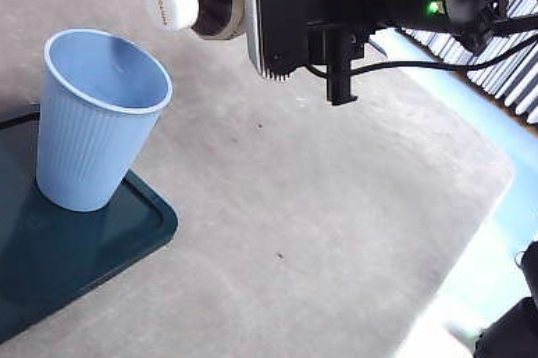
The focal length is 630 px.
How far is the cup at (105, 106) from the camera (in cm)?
44.8
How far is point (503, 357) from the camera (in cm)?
54.7
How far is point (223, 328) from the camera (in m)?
0.464
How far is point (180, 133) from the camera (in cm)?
60.1
